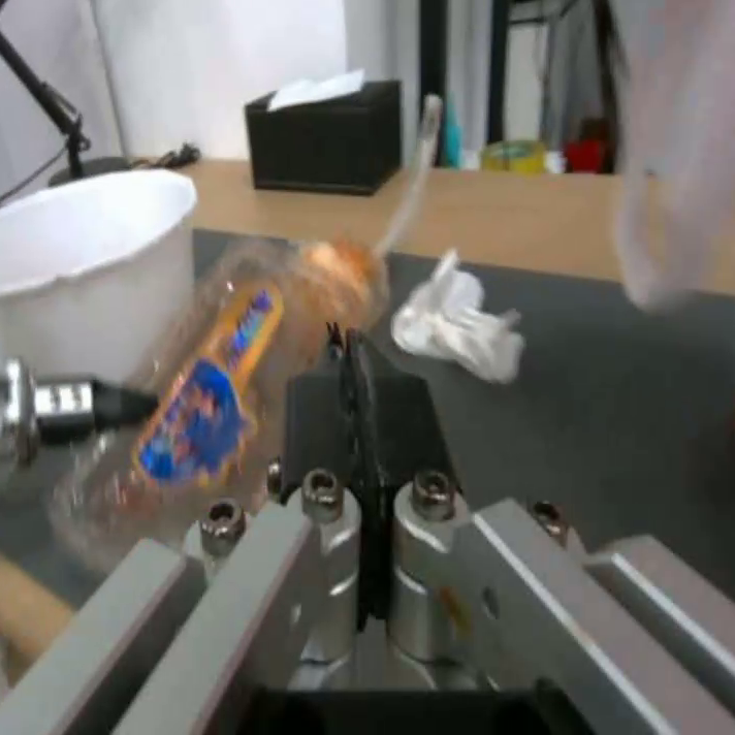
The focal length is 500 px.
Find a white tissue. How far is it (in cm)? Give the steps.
Location: (302, 91)
Edge pixels: (270, 99), (363, 80)
Apparent span = sqrt((363 - 270)**2 + (99 - 80)**2) = 95 px
Physical span ~ 13.1 cm
Distance = focal length * physical span / apparent span = 500 * 13.1 / 95 = 68.9 cm
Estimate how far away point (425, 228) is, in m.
0.591
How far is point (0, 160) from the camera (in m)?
1.226
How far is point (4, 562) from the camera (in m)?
0.321
